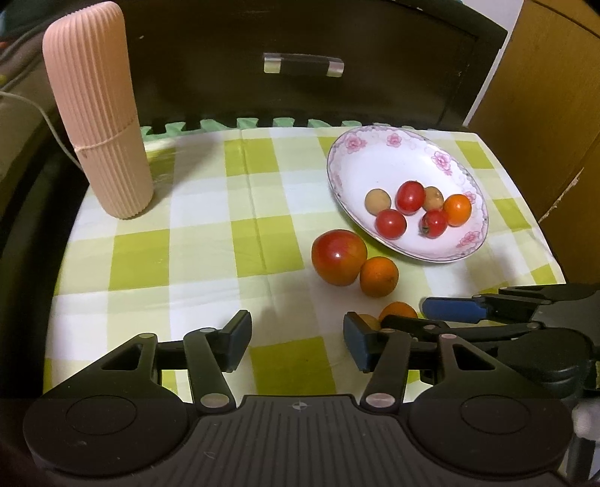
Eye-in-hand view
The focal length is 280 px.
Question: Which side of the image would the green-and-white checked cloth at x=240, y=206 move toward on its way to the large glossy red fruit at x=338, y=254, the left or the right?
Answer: right

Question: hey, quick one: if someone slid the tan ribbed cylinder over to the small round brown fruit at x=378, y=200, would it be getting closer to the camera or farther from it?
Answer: farther

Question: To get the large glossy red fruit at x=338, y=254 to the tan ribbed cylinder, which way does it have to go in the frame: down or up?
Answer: up

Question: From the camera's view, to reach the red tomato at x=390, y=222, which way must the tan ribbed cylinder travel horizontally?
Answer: right

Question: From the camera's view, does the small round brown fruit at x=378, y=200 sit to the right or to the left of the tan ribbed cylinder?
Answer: right

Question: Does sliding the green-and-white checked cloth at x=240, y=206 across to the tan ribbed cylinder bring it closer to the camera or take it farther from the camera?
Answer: closer

